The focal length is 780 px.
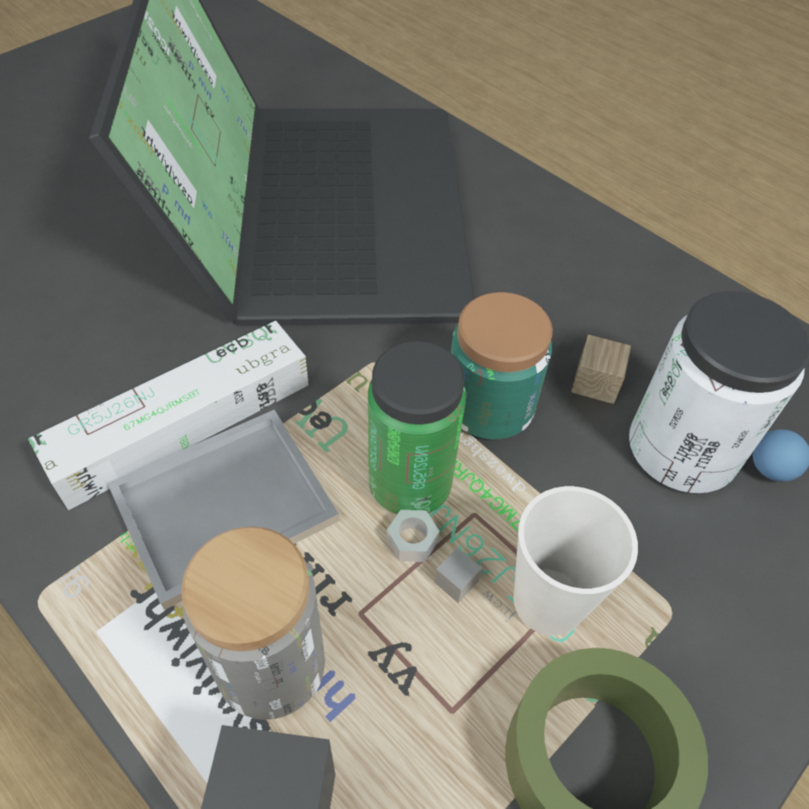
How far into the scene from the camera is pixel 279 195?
0.776 m

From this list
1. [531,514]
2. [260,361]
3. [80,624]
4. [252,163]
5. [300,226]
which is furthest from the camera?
[252,163]

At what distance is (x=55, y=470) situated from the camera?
0.547 metres

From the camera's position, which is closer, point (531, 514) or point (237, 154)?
point (531, 514)

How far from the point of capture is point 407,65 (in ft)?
8.264

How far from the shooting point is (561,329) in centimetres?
69.6

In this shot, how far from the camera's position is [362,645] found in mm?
520

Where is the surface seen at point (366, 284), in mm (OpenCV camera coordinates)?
(-34, -108, 704)

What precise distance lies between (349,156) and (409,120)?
9.3cm

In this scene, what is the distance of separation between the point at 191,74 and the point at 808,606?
0.664m

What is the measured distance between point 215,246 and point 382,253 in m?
0.154

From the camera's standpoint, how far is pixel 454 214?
0.767 metres

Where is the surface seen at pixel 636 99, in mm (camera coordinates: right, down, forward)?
(724, -952, 2442)

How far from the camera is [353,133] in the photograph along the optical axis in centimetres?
84.2

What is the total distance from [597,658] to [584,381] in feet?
0.794

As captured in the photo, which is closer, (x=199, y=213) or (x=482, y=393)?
(x=482, y=393)

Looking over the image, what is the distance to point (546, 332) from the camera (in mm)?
559
